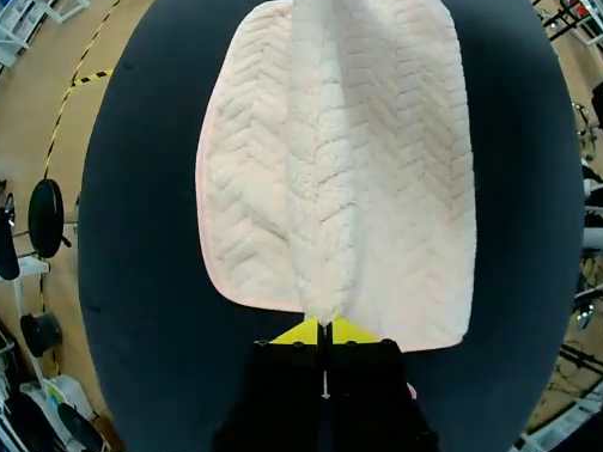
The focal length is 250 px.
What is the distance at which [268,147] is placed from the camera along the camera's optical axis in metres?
0.19

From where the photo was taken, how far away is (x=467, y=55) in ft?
0.64

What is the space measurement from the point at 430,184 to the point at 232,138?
0.16m

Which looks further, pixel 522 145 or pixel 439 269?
pixel 522 145

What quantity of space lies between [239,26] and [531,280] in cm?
42.8

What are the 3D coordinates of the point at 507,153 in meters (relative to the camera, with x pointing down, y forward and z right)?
(-0.078, 0.199, 0.222)

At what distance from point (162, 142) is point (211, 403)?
0.836 feet

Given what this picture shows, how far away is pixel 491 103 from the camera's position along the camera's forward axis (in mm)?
197

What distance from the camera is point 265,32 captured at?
19.0cm

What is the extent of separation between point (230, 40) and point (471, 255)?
30.4 cm

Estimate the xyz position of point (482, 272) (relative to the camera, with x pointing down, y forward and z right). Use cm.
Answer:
(4.7, 20.1, 17.7)

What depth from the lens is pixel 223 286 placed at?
0.19m

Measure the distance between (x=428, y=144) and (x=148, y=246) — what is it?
0.835ft

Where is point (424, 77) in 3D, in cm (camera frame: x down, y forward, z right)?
(-13.2, 17.6, 10.6)

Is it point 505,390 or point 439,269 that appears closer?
point 439,269

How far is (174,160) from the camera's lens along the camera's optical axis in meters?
0.20

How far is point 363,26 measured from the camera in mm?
175

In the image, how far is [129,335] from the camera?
0.20 metres

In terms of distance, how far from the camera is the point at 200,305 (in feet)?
0.65

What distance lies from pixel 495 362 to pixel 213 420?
12.82 inches

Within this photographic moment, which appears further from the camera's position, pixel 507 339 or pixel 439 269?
pixel 507 339
